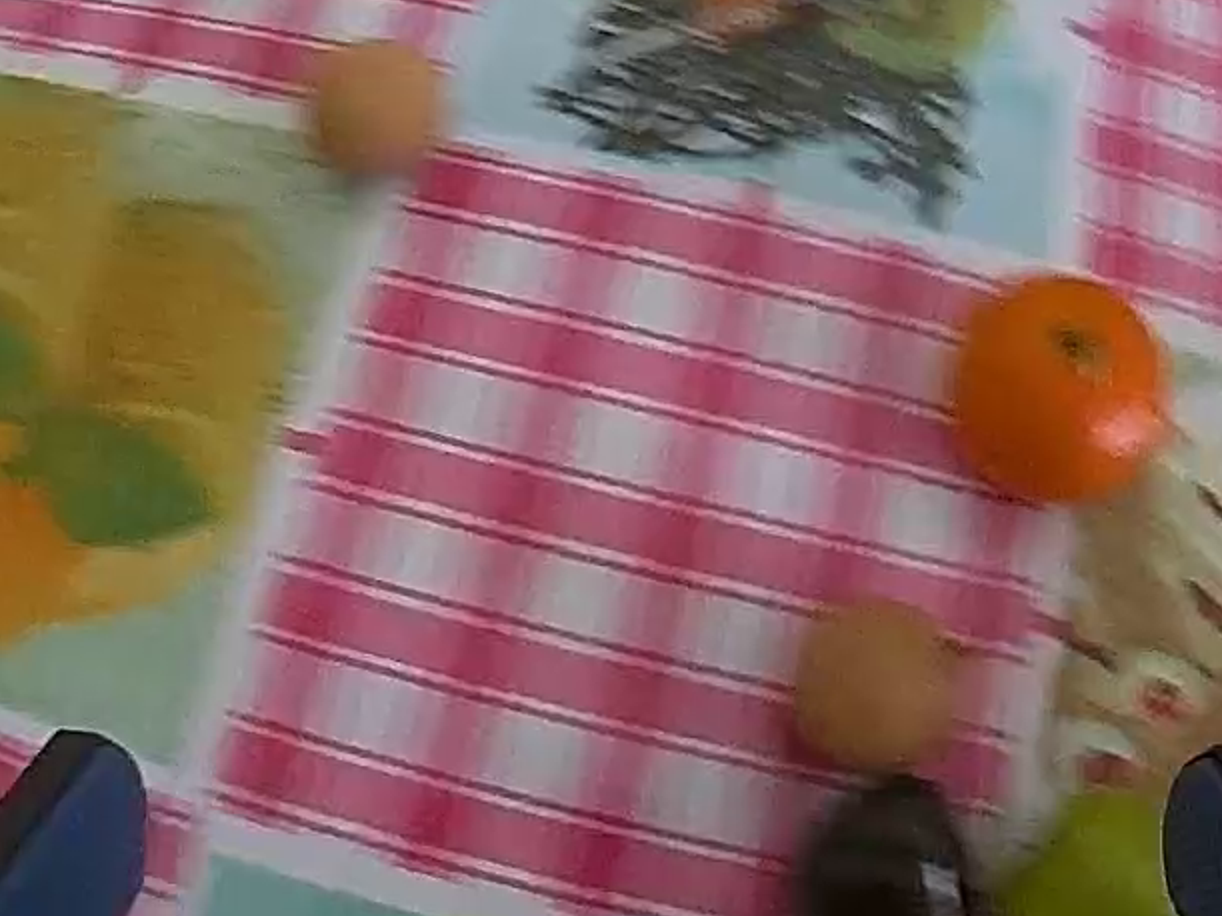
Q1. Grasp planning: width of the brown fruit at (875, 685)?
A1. About 2.4 centimeters.

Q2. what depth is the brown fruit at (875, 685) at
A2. About 17.4 centimeters.

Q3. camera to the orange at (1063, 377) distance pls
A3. About 18.4 centimeters.

